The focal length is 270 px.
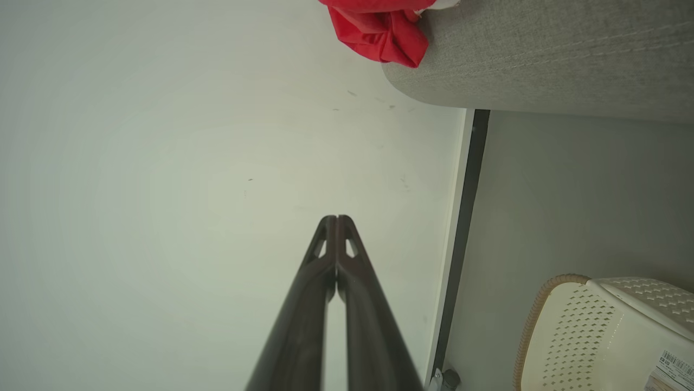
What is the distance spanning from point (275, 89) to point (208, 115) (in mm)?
154

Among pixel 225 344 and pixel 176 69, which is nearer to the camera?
pixel 176 69

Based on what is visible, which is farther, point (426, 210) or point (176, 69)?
point (426, 210)

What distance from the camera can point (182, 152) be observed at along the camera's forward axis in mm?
579

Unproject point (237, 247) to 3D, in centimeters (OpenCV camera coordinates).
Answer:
(-29.2, 7.9, 70.0)

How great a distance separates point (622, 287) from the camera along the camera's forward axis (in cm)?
29.2

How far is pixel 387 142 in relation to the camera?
63.6cm

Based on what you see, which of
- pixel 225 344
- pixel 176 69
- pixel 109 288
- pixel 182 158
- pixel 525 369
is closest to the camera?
pixel 525 369

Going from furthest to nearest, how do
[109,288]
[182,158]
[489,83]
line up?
[109,288]
[182,158]
[489,83]

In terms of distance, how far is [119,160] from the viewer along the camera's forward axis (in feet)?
1.839

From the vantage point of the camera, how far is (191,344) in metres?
0.816

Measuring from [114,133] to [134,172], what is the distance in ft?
0.289

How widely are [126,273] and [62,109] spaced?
409 mm

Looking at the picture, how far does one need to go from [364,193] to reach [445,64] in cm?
44.3

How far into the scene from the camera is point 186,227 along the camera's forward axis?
25.72 inches

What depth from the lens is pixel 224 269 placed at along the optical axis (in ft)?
2.369

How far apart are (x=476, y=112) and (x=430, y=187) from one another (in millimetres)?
209

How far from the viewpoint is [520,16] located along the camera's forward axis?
153 mm

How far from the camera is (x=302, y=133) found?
0.601 m

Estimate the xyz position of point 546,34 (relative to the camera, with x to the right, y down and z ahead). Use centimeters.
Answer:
(11.8, -10.8, 14.5)

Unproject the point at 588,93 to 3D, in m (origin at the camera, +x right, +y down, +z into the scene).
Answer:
(0.159, -0.082, 0.162)

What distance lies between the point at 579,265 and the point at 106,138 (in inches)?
38.38

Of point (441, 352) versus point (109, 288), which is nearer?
point (109, 288)
